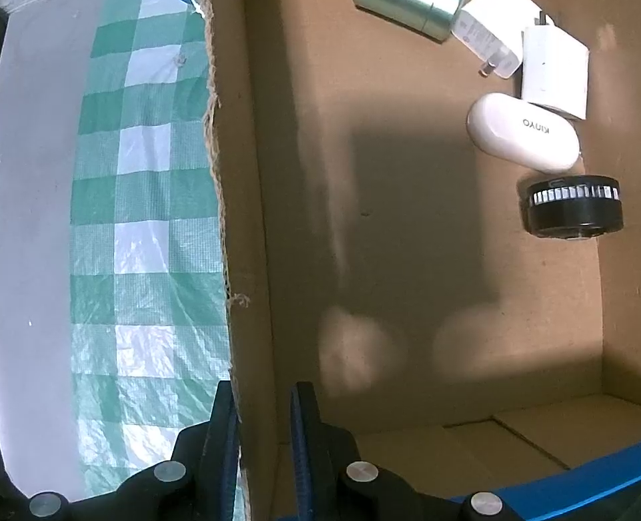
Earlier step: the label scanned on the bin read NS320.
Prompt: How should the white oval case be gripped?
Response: Grip it gently across its narrow sides, since its surface looks smooth and could slip.

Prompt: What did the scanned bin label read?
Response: NS320

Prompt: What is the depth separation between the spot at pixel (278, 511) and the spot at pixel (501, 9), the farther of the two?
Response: 8.2 centimetres.

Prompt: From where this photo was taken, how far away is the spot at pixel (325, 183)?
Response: 22.1 centimetres.

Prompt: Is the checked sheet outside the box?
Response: Yes, it lies outside the box, to the left.

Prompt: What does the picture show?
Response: A black gripper reaches over a cardboard box holding a white oval case, white power adapters, a black ridged cylinder and a metallic object, with a green and white checked sheet beside the box.

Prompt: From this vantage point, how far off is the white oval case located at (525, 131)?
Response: 20.4 centimetres.

